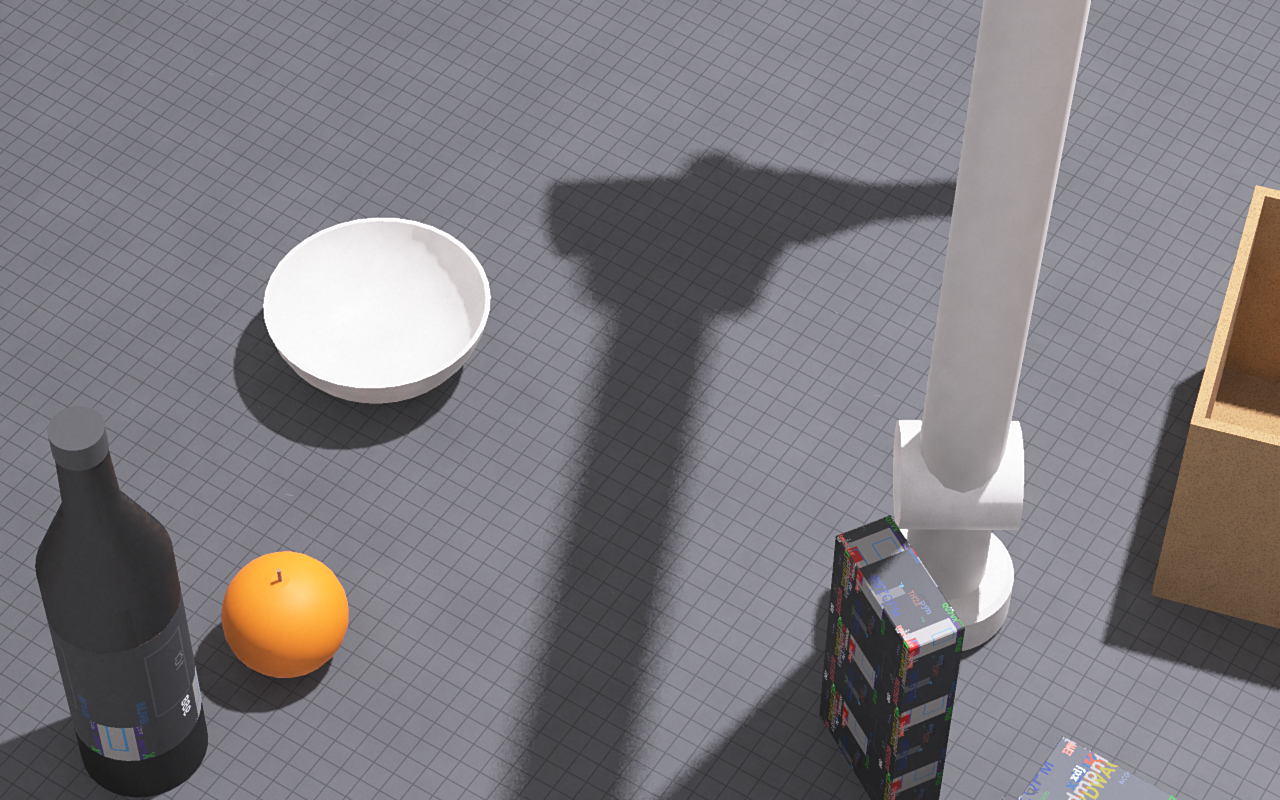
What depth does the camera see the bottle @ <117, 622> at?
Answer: 1.68m
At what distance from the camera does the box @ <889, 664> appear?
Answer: 1.70m
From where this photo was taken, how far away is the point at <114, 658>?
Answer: 1.70m
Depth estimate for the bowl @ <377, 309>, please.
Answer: 2.05m
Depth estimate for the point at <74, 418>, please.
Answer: 1.61m
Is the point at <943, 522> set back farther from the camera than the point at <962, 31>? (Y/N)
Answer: N
